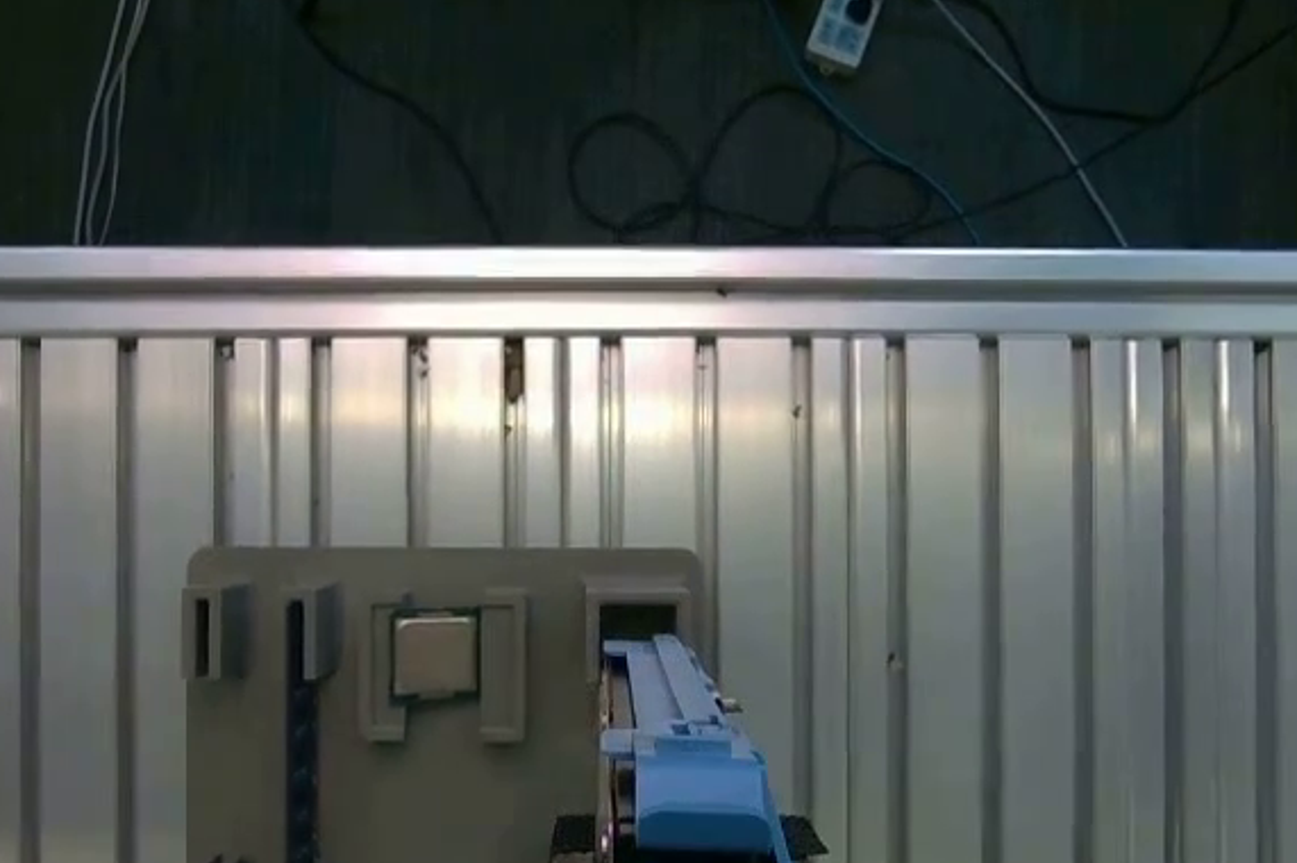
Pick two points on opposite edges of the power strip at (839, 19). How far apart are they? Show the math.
Real size ≈ 7.7 cm
Endpoints: (817, 12), (871, 31)
Size in pixels = √((871 - 817)² + (31 - 12)²) = 57 px
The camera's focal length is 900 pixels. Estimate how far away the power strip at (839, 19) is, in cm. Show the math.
Depth = focal length · real size / size in pixels = 900 · 7.7 / 57 = 121.6 cm
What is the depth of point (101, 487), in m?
0.368
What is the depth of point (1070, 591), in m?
0.378
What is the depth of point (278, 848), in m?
0.342
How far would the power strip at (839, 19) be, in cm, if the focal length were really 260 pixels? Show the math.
Depth = focal length · real size / size in pixels = 260 · 7.7 / 57 = 35.1 cm
